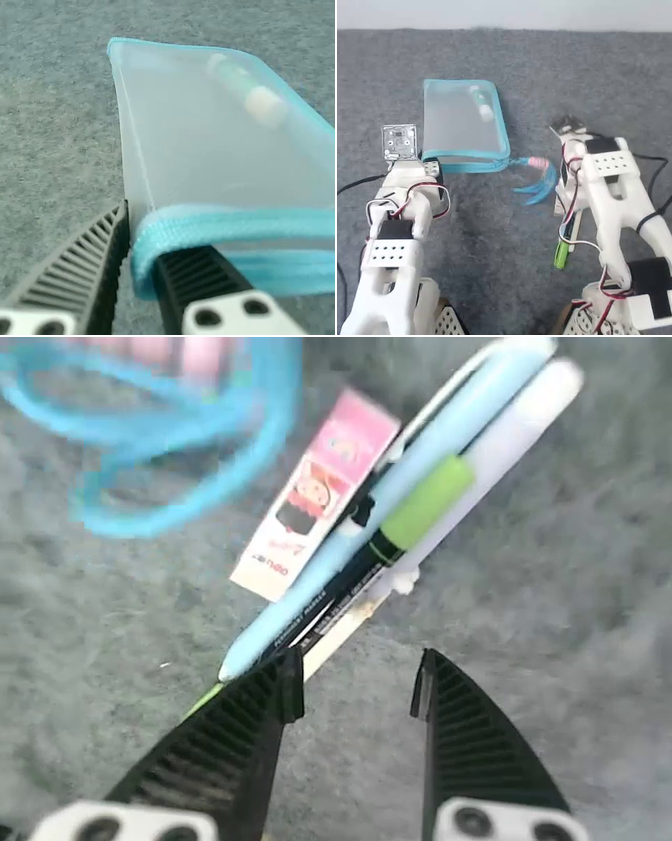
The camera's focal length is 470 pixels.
### Which of point (523, 759) and point (278, 515) is at the greater distance from the camera?
point (278, 515)

### What's the distance to the pink eraser packet at (314, 494) from the camera position? (in m)
0.117 meters

### Tell me whether point (587, 483) is closer to the camera than point (230, 614).
yes

### What distance separates the pink eraser packet at (314, 494) from point (230, 614)? (in m)
0.056 meters

### Could you check if point (223, 643) is closer to the camera than 0.1 meters?
no

### depth of point (319, 730)
(in m)
0.174 meters

### Guess how far point (591, 582) is from the lens. (in m)
0.142 meters

